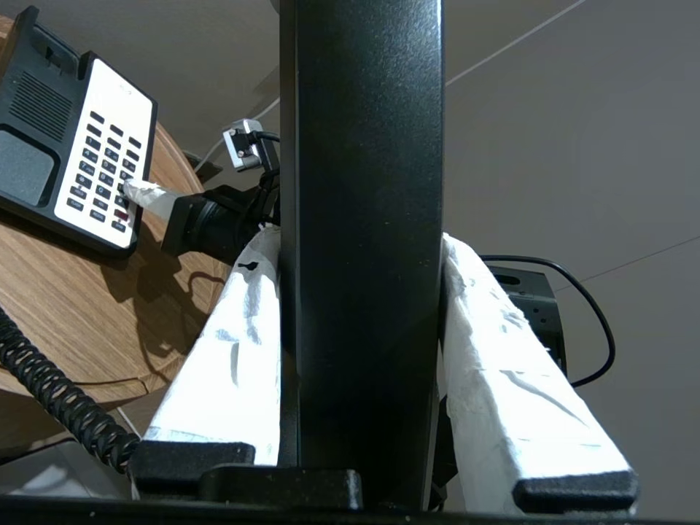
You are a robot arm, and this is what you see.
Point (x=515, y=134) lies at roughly 103 centimeters from the camera.
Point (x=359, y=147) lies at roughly 12 centimeters from the camera.
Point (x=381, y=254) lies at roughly 12 centimeters from the camera.
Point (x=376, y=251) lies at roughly 12 centimeters from the camera.
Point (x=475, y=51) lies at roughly 103 centimeters from the camera.
